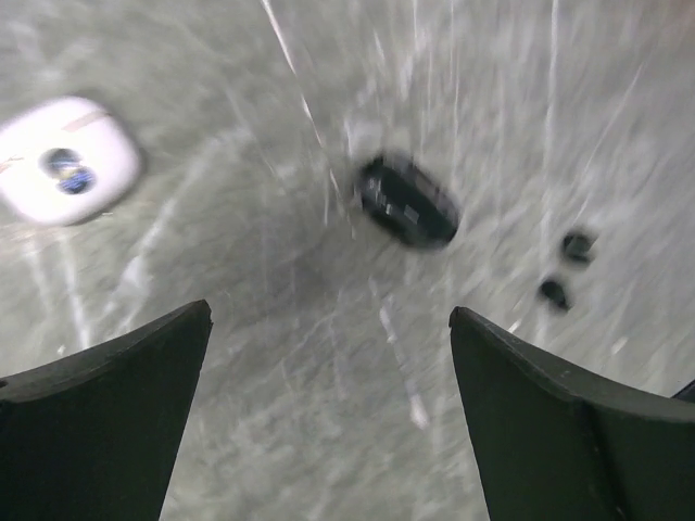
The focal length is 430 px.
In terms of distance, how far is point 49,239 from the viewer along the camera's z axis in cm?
19.1

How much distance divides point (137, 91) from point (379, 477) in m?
0.253

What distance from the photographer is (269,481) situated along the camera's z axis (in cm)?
23.8

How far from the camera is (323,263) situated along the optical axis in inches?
9.37

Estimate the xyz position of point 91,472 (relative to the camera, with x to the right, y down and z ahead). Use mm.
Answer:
(-50, 41, 82)

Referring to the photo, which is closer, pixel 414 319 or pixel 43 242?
pixel 43 242

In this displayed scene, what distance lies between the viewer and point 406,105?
0.247 metres

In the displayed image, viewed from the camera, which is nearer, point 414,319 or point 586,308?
point 414,319

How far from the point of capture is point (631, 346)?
0.333 metres

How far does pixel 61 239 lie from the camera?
0.193 m

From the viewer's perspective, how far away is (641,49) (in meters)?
0.309

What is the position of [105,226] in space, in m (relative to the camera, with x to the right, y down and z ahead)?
(-0.113, -0.017, 0.199)

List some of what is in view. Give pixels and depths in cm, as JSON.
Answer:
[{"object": "white rounded pod", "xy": [65, 160], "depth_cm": 17.1}]

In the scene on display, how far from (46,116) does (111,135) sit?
0.94 inches

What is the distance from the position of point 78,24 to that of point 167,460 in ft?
0.623

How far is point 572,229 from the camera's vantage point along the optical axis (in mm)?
301

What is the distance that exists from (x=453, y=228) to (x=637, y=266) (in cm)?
19.1

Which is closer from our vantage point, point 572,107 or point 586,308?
point 572,107
